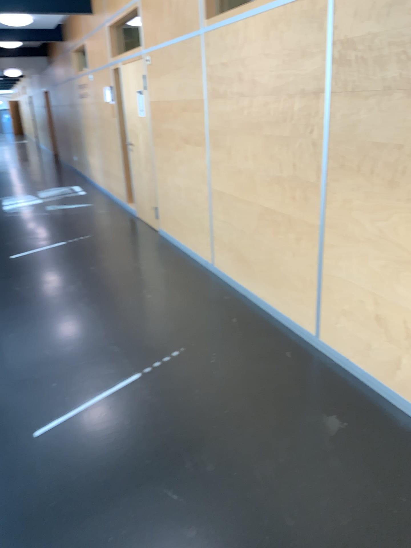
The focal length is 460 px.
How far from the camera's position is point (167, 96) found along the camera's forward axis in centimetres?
447

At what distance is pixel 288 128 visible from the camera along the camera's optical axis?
2.77m

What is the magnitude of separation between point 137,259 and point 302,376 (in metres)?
2.55

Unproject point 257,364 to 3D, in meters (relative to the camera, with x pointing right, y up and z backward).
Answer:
(0.32, -0.59, -2.84)

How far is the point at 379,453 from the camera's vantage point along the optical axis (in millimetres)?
2084

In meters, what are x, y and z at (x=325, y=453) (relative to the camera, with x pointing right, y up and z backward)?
(0.55, -0.85, -2.10)

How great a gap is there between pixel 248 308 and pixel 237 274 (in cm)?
34

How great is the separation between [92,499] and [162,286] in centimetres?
229

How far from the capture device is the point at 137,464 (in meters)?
2.09

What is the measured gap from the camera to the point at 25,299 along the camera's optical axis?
12.8ft

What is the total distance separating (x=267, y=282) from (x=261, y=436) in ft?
4.43

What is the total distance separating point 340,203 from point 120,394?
161 cm

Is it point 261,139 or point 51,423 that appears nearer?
point 51,423

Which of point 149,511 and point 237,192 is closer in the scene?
point 149,511

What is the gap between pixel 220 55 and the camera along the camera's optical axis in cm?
338

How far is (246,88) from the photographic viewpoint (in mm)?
3131

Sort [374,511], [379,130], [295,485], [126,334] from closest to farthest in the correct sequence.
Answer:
[374,511] → [295,485] → [379,130] → [126,334]

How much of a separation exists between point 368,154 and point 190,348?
163cm

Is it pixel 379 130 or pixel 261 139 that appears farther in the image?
pixel 261 139

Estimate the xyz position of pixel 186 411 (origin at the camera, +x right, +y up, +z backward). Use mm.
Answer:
(-97, -758, -2439)

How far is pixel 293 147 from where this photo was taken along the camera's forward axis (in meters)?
2.76

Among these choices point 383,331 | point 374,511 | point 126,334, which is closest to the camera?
point 374,511

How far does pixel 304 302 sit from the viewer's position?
296 centimetres
